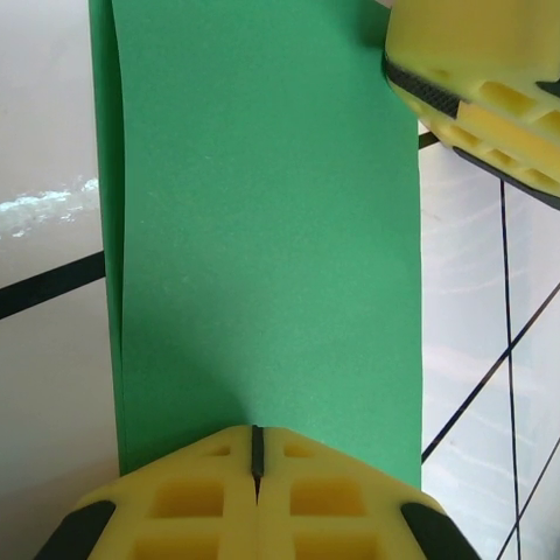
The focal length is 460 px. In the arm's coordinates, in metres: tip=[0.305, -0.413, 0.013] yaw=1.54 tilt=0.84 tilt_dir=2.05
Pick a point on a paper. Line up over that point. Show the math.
Paper: at (265, 233)
Going straight down, the gripper lands at: (243, 444)
Gap right in the image ≈ 0.005 m
Gap up in the image ≈ 0.044 m
Image right, in the arm's axes = (cos(yaw), sin(yaw)) = (cos(1.54), sin(1.54)) = (0.031, 1.000)
Image up, in the arm's axes = (-sin(yaw), cos(yaw)) = (-1.000, 0.031)
Move = gap right * image right + gap up * image up = 0.005 * (0.031, 1.000) + 0.044 * (-1.000, 0.031) = (-0.044, 0.006) m
Target = tip + move = (0.305, -0.413) + (-0.044, 0.006) = (0.261, -0.407) m
Length of the move = sqrt((-0.044)^2 + 0.006^2) = 0.044 m
Lined up before the move (within 0.02 m)? 0.044 >= 0.02, so no
